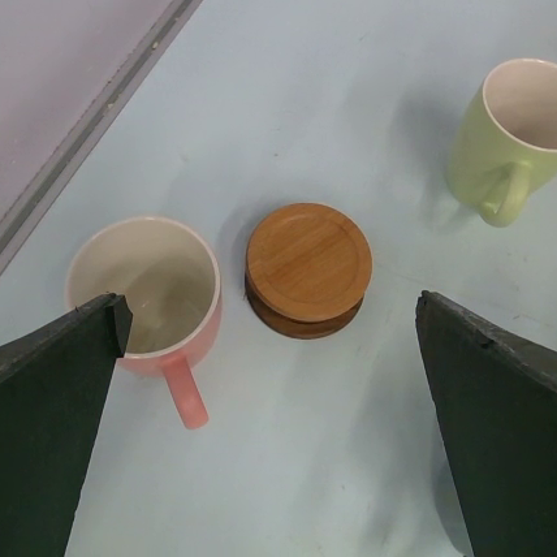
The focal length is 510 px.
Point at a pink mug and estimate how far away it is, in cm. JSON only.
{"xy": [152, 260], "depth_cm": 32.0}
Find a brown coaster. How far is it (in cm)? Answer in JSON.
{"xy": [309, 254], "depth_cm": 36.3}
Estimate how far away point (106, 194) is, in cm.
41.4
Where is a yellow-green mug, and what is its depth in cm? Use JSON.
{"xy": [531, 117], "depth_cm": 38.2}
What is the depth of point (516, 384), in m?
0.089
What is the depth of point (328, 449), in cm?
33.8
